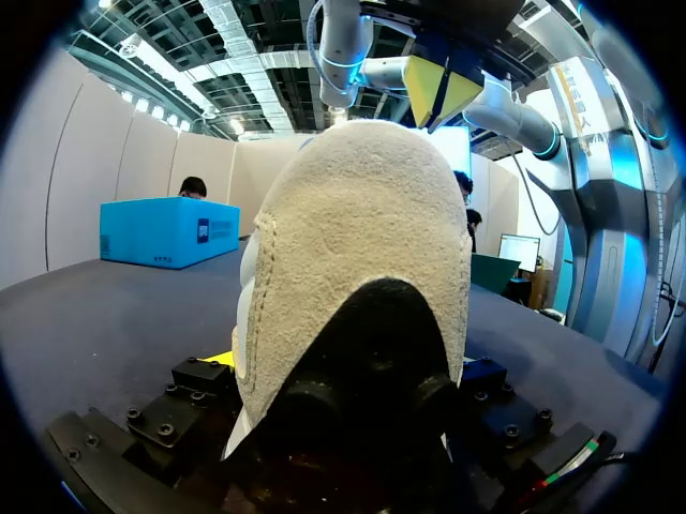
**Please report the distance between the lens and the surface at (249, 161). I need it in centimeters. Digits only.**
241

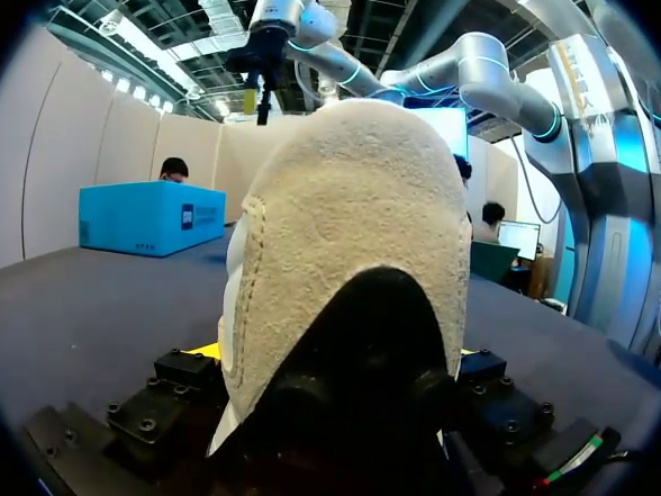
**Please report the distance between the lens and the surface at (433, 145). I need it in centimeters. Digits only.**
6

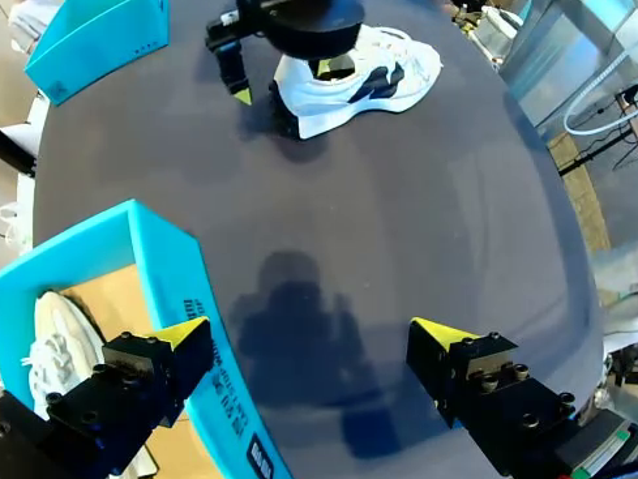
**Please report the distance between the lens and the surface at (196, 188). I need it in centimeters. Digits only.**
33

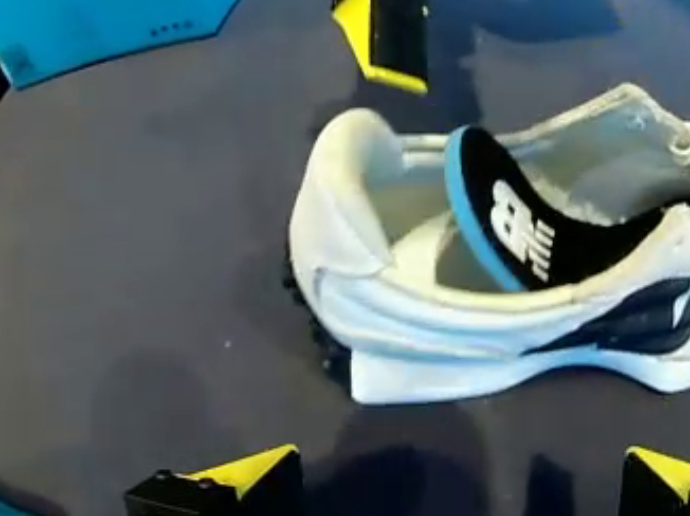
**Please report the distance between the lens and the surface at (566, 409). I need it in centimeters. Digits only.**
18

